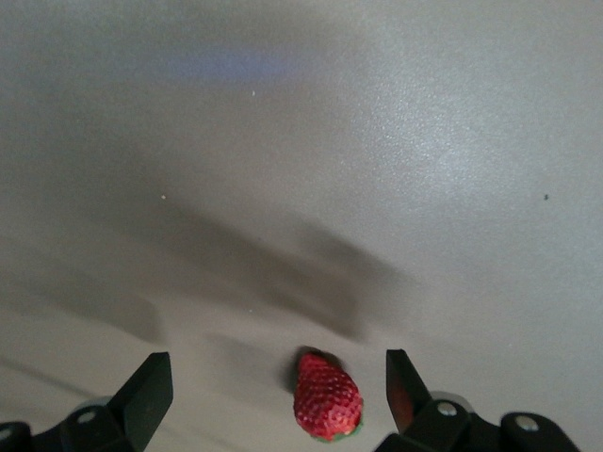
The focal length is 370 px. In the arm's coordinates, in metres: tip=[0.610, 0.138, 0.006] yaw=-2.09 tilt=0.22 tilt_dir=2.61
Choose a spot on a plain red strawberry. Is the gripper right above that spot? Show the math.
Plain red strawberry: at (327, 405)
Where the gripper would land: (281, 344)
Gap right in the image ≈ 0.020 m
Gap up in the image ≈ -0.011 m
Image right, in the arm's axes = (cos(yaw), sin(yaw)) = (cos(-2.09), sin(-2.09)) = (-0.496, -0.868)
Image up, in the arm's axes = (-sin(yaw), cos(yaw)) = (0.868, -0.496)
Move = gap right · image right + gap up · image up = 0.020 · (-0.496, -0.868) + (-0.011) · (0.868, -0.496) = (-0.019, -0.012) m
Target = tip + move = (0.610, 0.138) + (-0.019, -0.012) = (0.591, 0.126) m
Length of the move = √((-0.019)² + (-0.012)²) = 0.022 m
Lined up (within 0.02 m)? 0.022 ≥ 0.02, so no
